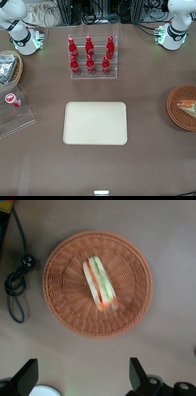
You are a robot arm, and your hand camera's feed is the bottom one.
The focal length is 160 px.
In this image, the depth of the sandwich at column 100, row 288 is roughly thirty-nine centimetres.
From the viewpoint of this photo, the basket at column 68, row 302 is forty-eight centimetres away.
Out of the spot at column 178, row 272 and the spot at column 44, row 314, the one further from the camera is the spot at column 44, row 314.
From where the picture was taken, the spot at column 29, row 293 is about fifty centimetres away.
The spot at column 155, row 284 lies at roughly forty-five centimetres from the camera.
